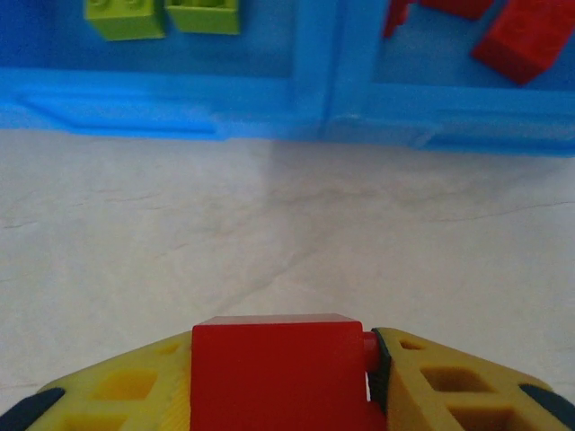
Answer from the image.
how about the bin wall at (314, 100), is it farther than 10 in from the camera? No.
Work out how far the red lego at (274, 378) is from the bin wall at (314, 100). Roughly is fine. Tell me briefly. Looks like 3 in.
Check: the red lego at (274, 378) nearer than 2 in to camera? No.
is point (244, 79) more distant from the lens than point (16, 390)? No.
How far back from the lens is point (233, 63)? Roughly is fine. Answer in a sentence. The camera is 7 in from point (233, 63).
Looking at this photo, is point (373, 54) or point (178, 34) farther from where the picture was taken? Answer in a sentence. That would be point (178, 34).
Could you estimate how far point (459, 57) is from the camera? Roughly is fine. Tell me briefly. Estimated at 7 in.
